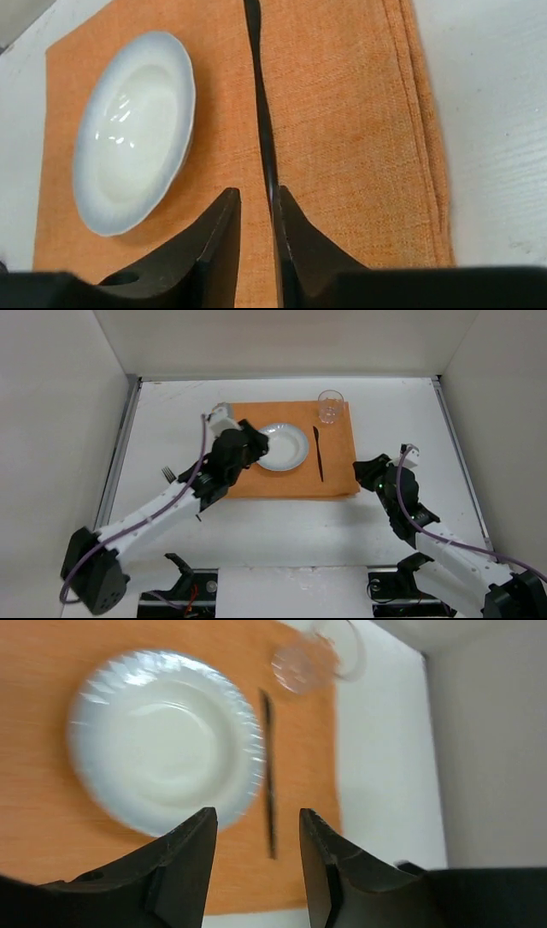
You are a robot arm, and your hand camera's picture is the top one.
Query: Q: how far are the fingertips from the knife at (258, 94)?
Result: Around 17.9 cm.
